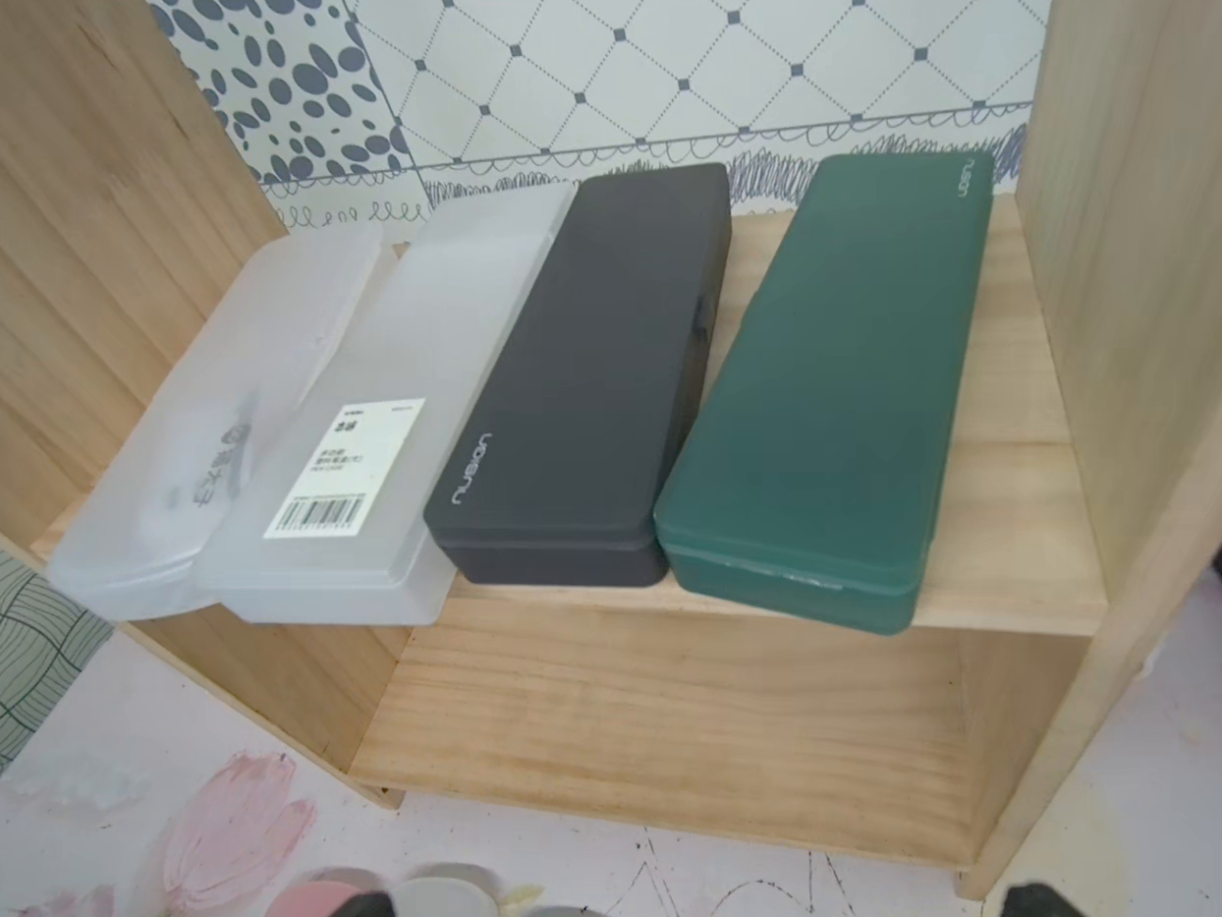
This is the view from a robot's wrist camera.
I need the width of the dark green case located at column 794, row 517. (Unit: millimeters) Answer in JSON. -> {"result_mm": 68}
